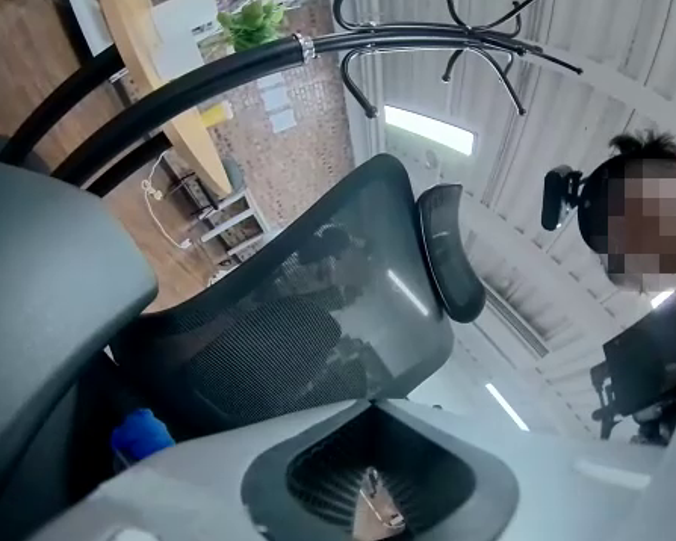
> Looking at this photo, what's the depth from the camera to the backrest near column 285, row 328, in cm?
Approximately 30.2 cm
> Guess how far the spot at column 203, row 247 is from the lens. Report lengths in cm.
Approximately 227.3 cm
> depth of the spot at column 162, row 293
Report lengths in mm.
Approximately 1191 mm
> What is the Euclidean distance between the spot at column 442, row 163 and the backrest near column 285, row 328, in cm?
Approximately 274.5 cm
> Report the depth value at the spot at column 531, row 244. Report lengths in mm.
Approximately 1738 mm
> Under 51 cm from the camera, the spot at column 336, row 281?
Yep
